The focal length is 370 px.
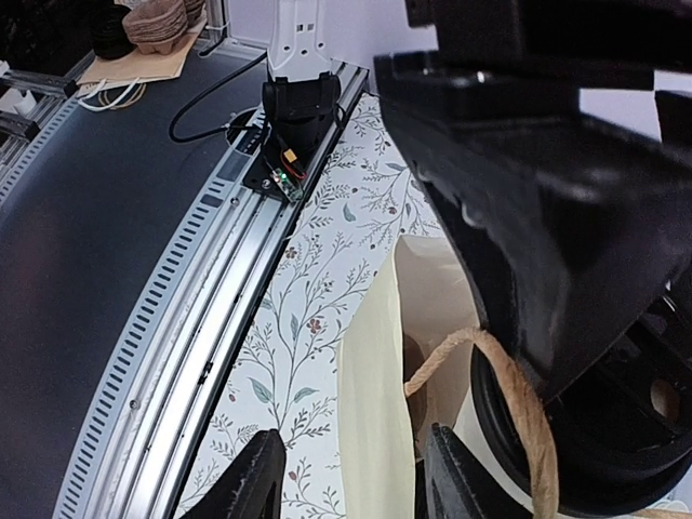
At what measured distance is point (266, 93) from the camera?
0.391m

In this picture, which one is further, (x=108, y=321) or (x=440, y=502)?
(x=108, y=321)

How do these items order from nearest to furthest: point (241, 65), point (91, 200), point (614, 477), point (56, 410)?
point (614, 477) → point (56, 410) → point (91, 200) → point (241, 65)

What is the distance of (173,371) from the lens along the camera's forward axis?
35.9 cm

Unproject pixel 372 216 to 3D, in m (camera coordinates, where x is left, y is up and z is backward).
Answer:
(-0.032, 0.052, -0.472)

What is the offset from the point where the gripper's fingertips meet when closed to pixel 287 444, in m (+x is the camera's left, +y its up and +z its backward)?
(0.064, -0.142, -0.252)

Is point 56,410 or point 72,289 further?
point 72,289

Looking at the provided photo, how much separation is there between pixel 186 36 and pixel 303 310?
58.4cm

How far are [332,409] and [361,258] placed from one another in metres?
0.180

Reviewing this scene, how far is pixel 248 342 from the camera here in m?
0.386

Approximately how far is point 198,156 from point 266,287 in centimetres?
22.0

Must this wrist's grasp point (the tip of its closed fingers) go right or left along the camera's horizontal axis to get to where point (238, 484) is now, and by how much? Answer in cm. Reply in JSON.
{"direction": "left", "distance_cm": 2.4}

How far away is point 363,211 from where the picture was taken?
0.475 metres

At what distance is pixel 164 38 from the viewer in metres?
0.516

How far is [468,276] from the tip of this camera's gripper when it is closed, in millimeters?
56

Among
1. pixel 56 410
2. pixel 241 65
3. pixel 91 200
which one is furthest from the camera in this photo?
pixel 241 65

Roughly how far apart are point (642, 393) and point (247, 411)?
35.8cm

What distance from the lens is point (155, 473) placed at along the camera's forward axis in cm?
30.9

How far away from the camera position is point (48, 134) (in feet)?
1.526

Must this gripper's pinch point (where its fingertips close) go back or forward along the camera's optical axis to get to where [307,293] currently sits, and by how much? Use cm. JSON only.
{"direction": "forward", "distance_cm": 32.5}

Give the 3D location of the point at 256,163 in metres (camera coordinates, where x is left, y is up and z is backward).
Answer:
(0.122, 0.126, -0.475)

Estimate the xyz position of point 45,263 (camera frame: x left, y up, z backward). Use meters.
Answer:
(0.406, -0.008, -0.381)

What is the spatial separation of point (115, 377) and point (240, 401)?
15.0 cm

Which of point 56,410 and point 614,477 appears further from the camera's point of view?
point 56,410

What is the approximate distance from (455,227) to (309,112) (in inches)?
14.63

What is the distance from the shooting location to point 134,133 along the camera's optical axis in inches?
19.04

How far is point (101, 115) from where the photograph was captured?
1.614ft
